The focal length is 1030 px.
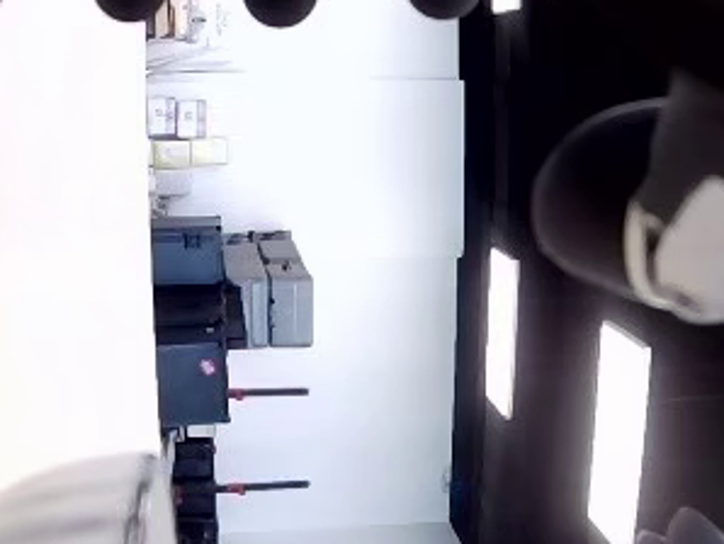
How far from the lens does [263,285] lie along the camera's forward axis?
3249mm

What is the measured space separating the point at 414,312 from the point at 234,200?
0.795 meters

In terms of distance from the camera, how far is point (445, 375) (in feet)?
12.833

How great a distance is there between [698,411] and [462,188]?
58.64 inches

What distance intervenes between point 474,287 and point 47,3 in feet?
11.850

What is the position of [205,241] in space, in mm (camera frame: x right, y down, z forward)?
(-530, -104, 3441)

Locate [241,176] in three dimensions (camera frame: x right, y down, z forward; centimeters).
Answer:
(-42.9, -34.5, 364.2)

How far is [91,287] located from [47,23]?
0.122 meters

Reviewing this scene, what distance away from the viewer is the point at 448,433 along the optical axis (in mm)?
3946

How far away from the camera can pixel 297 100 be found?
11.938 feet

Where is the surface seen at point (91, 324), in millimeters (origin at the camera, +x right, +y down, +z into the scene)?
(-92, 18, 339)

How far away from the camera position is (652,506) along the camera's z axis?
2713 mm

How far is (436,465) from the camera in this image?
395.1 centimetres

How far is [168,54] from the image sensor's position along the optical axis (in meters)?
3.525

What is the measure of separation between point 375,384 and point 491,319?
51.8cm

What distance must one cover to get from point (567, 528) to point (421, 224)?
1257mm

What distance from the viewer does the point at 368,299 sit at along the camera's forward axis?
3800mm

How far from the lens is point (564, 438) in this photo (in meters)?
3.312
